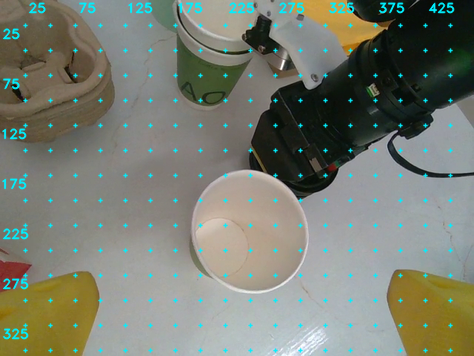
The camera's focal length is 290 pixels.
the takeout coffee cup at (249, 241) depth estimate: 12.1 inches
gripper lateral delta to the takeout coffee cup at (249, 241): right 0.4 inches
